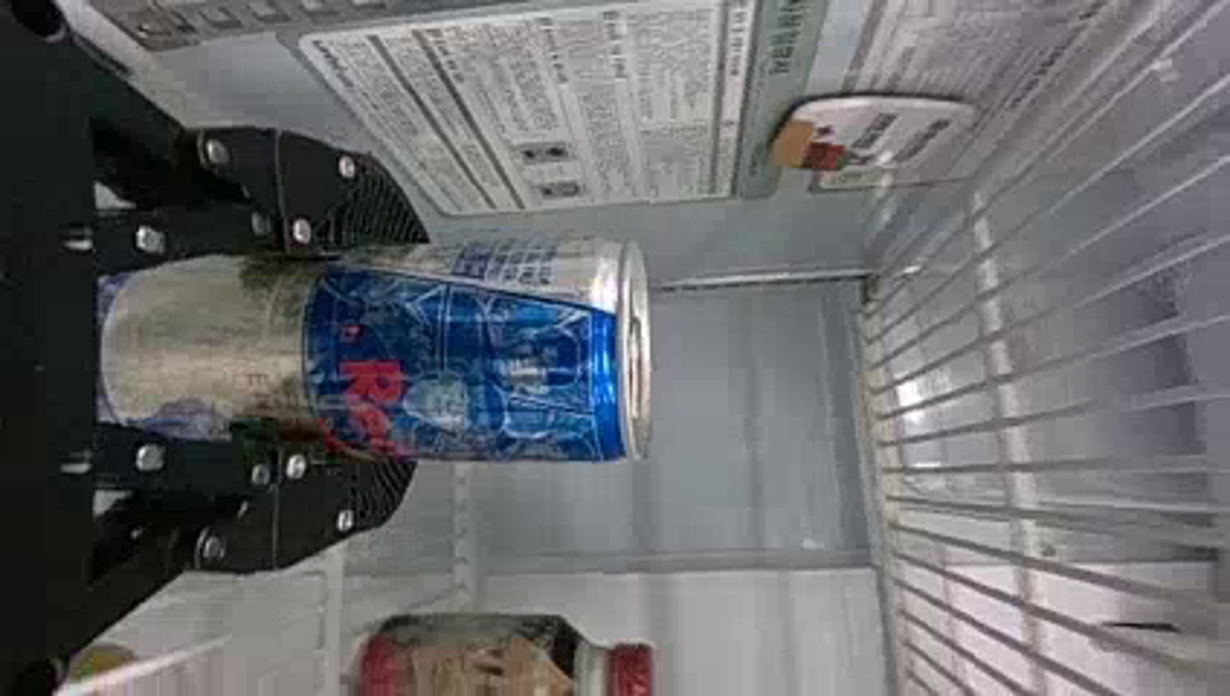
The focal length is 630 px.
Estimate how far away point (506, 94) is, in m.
0.218
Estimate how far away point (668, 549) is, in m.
0.430
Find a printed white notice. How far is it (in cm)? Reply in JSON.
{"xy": [581, 114], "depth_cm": 23.2}
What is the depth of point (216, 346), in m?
0.140
